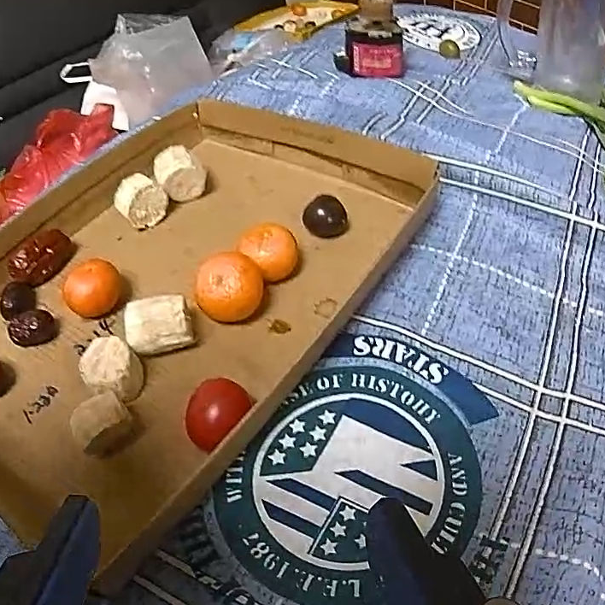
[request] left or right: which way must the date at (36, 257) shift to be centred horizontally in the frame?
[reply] Right.
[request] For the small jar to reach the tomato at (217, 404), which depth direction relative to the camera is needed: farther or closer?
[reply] Closer.
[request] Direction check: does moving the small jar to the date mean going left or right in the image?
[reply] Left.
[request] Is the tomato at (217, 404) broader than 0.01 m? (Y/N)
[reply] Y.
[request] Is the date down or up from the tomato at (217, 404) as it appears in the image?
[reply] Up.
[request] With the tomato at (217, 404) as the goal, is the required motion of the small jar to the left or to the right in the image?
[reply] Left.
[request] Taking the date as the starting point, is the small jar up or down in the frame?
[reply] Up.
